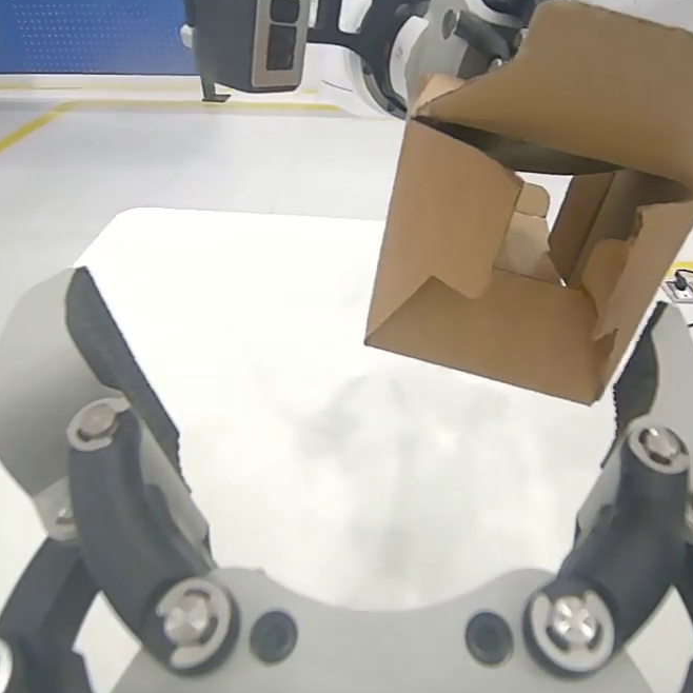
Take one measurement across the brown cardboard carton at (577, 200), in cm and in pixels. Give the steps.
True size: about 7.8 cm
Edge pixels: (401, 153), (688, 231)
Apparent size = sqrt((688 - 401)^2 + (231 - 153)^2) = 297 px
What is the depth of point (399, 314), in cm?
16.9
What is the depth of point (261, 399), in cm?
41.1
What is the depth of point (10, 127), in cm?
255.3
